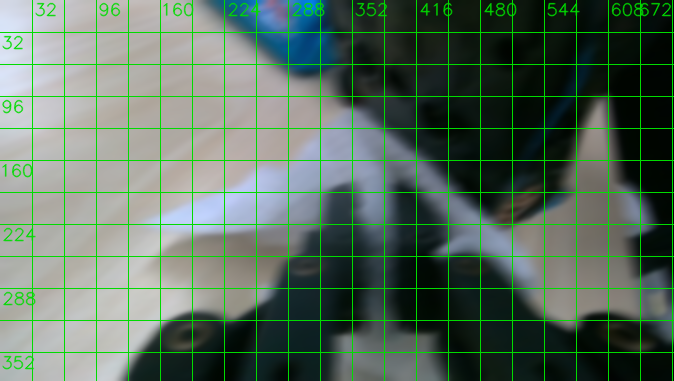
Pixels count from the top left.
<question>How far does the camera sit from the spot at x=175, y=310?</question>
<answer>Maybe 11.0cm.</answer>
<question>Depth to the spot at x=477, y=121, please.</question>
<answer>6.5cm or so.</answer>
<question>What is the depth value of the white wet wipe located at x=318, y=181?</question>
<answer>11.7cm, roughly.</answer>
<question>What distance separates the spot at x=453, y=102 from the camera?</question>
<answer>The spot at x=453, y=102 sits about 6.7cm away.</answer>
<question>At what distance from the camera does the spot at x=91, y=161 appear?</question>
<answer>Depth: 13.1cm.</answer>
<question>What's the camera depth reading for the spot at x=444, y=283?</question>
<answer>Estimated at 6.9cm.</answer>
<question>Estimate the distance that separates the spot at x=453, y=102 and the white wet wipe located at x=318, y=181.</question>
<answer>~5.9cm</answer>
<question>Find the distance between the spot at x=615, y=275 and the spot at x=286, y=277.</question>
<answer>I get 20.9cm.</answer>
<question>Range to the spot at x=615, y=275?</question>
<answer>I'd say 19.1cm.</answer>
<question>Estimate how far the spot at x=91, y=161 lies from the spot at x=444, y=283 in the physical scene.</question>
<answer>That's roughly 13.4cm.</answer>
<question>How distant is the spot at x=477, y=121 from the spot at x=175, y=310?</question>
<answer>Approximately 10.4cm.</answer>
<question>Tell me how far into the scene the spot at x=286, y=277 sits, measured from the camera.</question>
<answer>6.5cm, roughly.</answer>
